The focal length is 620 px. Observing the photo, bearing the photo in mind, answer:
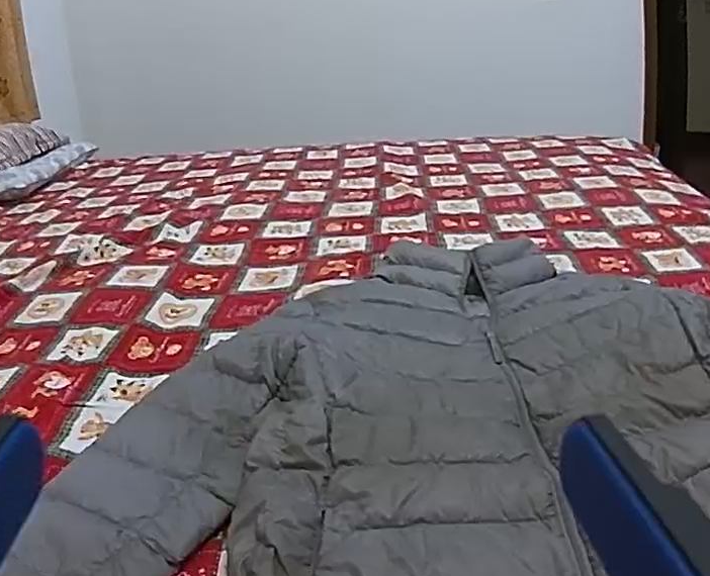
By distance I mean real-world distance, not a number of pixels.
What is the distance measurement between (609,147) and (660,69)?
284.6 cm

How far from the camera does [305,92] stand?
94.44 inches

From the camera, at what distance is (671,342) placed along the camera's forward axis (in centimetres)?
50.4

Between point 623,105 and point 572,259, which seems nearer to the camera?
point 572,259

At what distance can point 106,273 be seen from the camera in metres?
0.851

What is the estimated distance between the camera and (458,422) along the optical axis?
479 millimetres

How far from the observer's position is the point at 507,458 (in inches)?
17.48

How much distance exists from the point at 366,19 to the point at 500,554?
7.395 ft

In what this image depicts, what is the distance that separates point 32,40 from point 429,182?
1.769m

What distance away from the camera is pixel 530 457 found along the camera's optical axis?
1.465 ft

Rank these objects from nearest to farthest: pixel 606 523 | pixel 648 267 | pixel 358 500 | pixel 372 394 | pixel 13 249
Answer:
pixel 606 523, pixel 358 500, pixel 372 394, pixel 648 267, pixel 13 249

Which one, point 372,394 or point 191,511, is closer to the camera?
point 191,511

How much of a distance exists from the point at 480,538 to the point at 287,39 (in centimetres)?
227.4

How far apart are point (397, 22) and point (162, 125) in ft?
3.530

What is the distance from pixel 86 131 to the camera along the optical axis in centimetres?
249.7

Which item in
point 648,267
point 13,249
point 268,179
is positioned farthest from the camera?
point 268,179

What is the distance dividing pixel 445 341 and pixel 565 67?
81.68 inches

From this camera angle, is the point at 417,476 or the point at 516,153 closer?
the point at 417,476

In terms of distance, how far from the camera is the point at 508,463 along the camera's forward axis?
17.24 inches

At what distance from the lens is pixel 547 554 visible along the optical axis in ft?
1.191

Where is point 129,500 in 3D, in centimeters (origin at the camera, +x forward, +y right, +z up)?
(42.5, -16.5, -16.3)

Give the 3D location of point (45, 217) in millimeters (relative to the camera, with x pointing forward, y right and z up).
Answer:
(1157, -635, 138)

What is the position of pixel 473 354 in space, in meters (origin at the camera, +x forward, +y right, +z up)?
(0.590, 0.115, -0.064)
